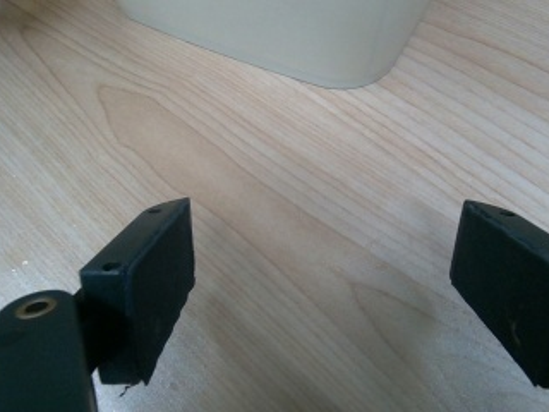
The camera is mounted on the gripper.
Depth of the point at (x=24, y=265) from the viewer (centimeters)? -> Maybe 12.1 cm.
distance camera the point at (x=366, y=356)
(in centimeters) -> It's about 10.4 cm away.
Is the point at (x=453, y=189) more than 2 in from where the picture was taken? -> Yes.
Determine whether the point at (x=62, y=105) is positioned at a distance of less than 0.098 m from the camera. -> No.
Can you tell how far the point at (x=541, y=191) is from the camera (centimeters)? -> 12.6 cm.
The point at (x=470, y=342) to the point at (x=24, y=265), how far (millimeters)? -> approx 138 mm
